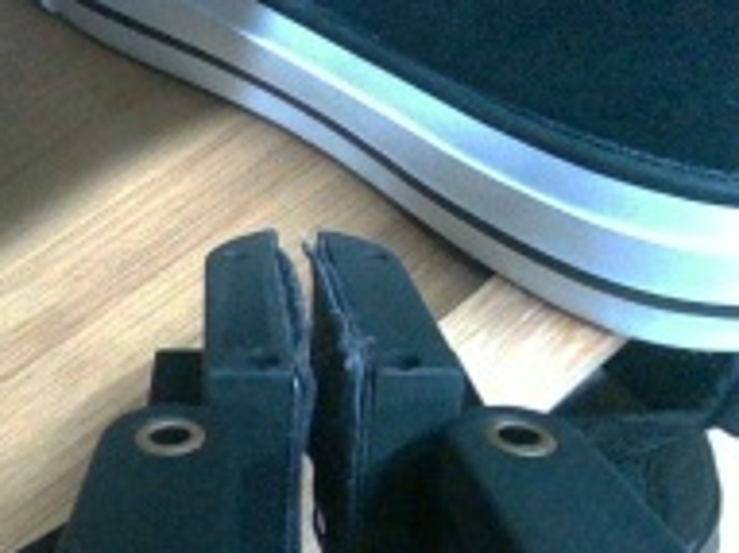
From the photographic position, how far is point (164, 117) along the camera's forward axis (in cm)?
17.1

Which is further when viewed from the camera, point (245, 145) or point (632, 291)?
point (245, 145)

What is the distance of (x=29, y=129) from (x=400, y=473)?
12.8 cm

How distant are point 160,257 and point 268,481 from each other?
84 millimetres

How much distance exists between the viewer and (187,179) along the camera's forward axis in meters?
0.162

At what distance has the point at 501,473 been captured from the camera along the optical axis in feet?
0.223

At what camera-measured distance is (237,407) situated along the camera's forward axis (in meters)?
0.076

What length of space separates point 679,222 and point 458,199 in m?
0.033

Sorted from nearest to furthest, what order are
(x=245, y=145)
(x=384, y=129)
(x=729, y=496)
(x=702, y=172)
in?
(x=702, y=172) < (x=384, y=129) < (x=245, y=145) < (x=729, y=496)

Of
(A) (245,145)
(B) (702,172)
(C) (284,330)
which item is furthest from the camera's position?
(A) (245,145)

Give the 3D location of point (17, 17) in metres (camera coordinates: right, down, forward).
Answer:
(-0.084, -0.063, 0.190)

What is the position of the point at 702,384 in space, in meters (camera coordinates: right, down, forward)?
(0.068, 0.023, 0.190)

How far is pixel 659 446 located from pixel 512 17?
0.112 meters

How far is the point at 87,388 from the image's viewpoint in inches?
5.35

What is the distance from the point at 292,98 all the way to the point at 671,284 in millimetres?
72

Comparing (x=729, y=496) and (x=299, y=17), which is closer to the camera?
(x=299, y=17)

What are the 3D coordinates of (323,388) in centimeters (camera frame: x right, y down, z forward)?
(-0.5, 1.1, 8.5)

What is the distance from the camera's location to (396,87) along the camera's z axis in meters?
0.139

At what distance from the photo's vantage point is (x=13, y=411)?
133mm

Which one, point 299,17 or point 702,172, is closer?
point 702,172

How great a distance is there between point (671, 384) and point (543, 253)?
7.2 cm

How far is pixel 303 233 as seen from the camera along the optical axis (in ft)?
0.505

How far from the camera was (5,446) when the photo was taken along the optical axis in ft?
0.425
